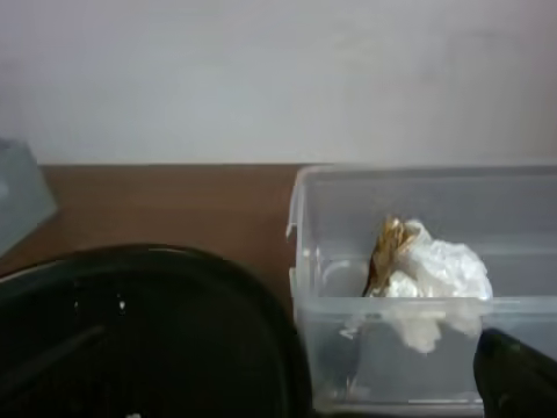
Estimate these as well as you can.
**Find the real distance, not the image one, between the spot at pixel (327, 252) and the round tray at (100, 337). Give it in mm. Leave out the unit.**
315

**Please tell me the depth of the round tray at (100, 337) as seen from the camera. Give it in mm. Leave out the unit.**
90

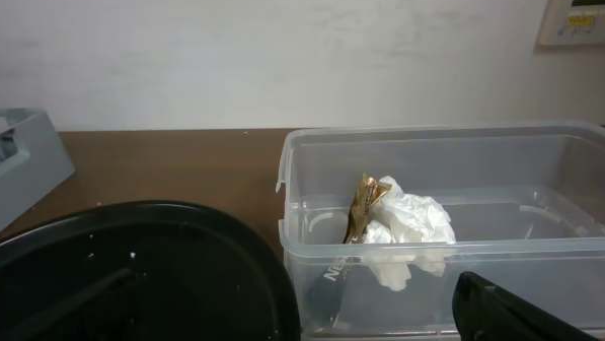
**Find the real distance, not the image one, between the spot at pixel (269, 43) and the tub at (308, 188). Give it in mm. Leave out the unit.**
303

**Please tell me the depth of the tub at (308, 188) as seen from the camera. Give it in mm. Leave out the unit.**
381

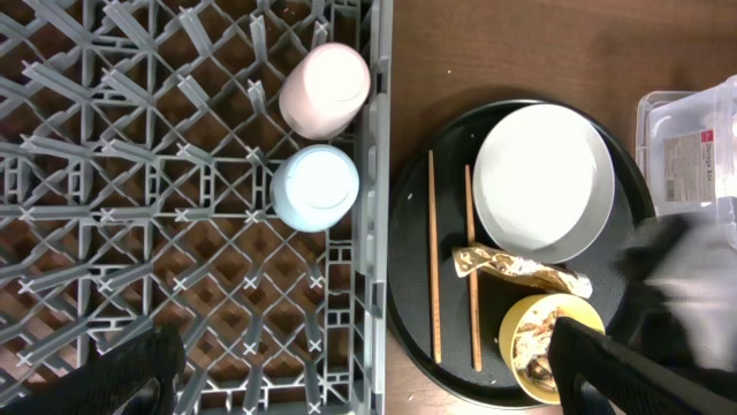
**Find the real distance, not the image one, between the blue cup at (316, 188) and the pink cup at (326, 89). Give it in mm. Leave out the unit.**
83

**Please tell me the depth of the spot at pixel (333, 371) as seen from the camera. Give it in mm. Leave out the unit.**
395

